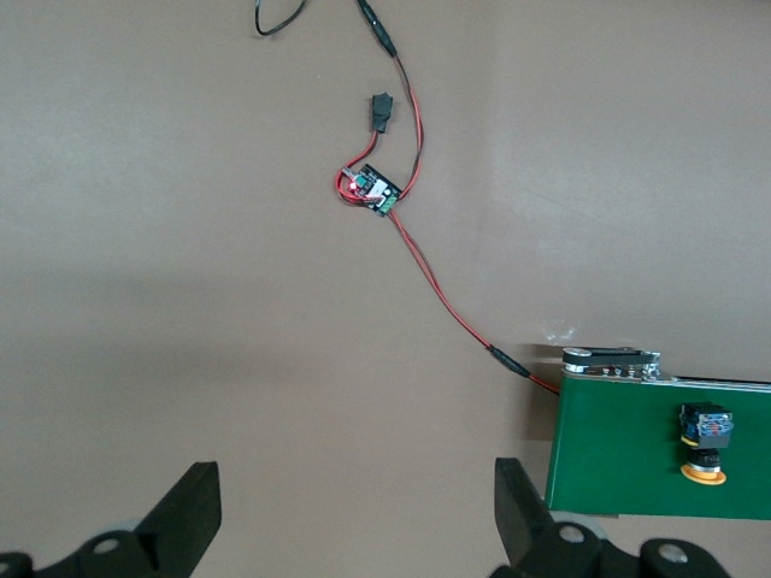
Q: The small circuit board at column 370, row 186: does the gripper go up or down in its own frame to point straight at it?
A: up
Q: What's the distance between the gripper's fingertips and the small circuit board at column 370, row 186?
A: 374 mm
